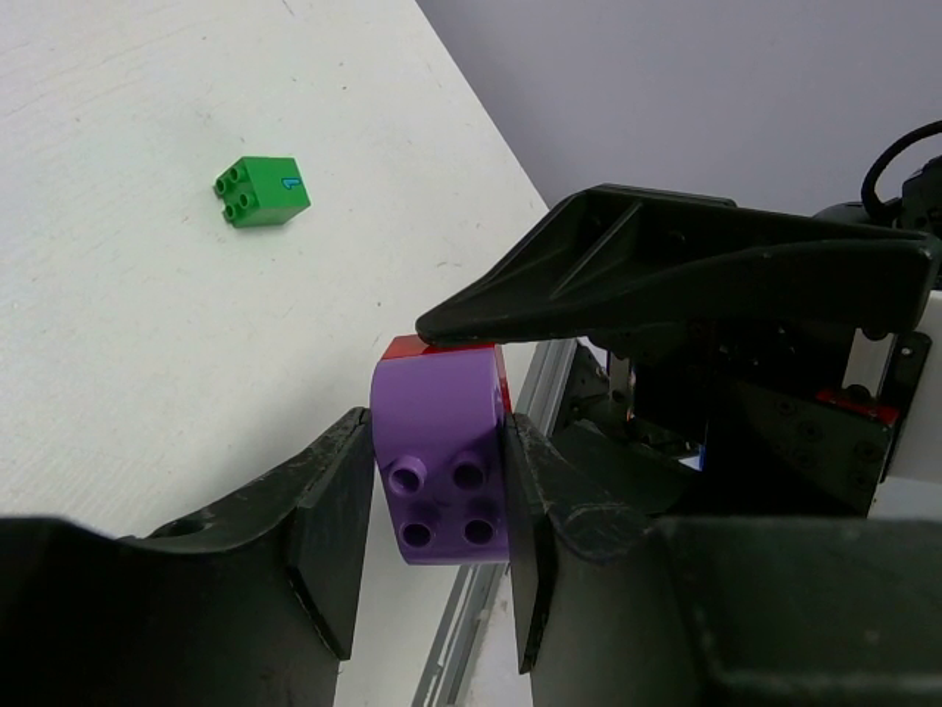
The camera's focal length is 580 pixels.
Reading the picture as a north-up map, is the purple brick at (436,401) further north than the green cube at (262,192)?
A) no
B) yes
A
If you walked around to the far side and faced the camera, would the green cube at (262,192) be on your right or left relative to the purple brick at (436,401)?
A) left
B) right
B
Is the statement 'the green cube at (262,192) is to the left of the gripper, as the camera sees it' false or true?
A) true
B) false
A
Pulling a blind down over this picture from the top, which disappears first: the green cube at (262,192) or the purple brick at (436,401)?
A) the green cube
B) the purple brick
A
If the purple brick at (436,401) were perfectly sharp in this shot, would any blur on the green cube at (262,192) come from it being in front of the focus or behind the focus?
A) in front of the focus
B) behind the focus
B
